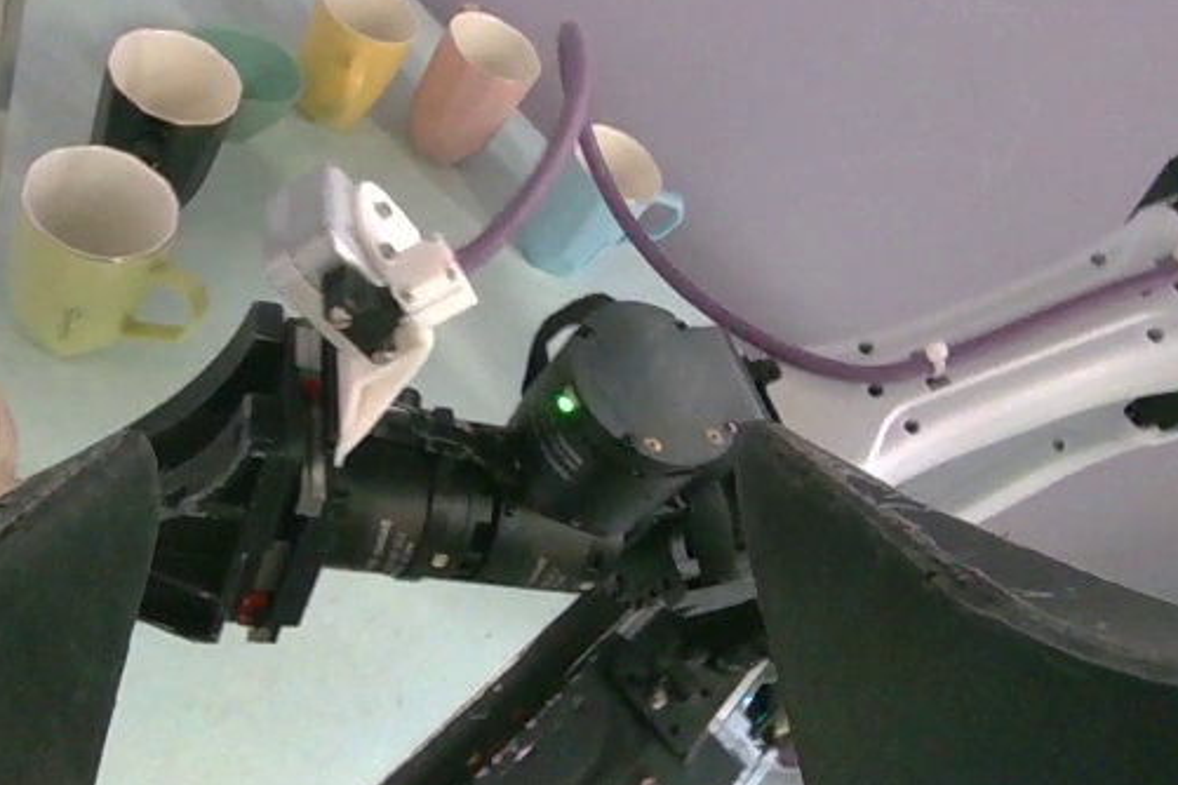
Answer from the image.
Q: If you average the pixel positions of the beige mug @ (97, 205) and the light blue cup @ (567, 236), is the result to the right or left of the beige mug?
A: Right.
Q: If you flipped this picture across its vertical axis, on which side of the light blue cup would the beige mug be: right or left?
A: Right.
